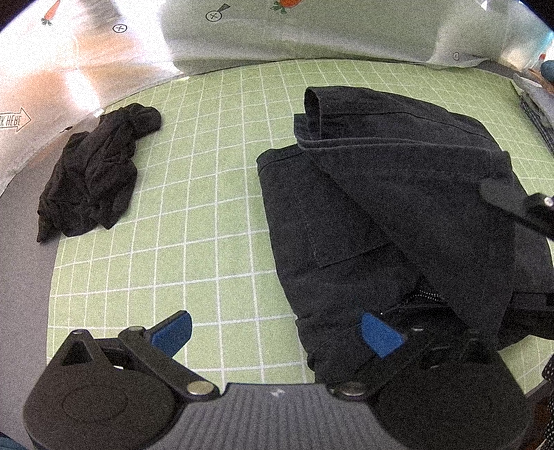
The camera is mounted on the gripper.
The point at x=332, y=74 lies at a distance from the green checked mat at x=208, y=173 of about three hundred forty-two millimetres.
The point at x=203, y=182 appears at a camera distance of three hundred thirty-eight millimetres.
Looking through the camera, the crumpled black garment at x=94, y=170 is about two hundred ninety-nine millimetres away.
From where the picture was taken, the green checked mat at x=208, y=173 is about three hundred forty-four millimetres away.
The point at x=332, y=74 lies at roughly four hundred thirty-three millimetres from the camera.
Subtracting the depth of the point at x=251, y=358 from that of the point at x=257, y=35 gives one hundred nine millimetres.
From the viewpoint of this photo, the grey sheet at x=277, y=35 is three hundred fifty-eight millimetres away.
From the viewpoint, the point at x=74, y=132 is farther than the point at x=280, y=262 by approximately one hundred sixty-four millimetres.
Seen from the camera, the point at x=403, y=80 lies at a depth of four hundred twenty-six millimetres.
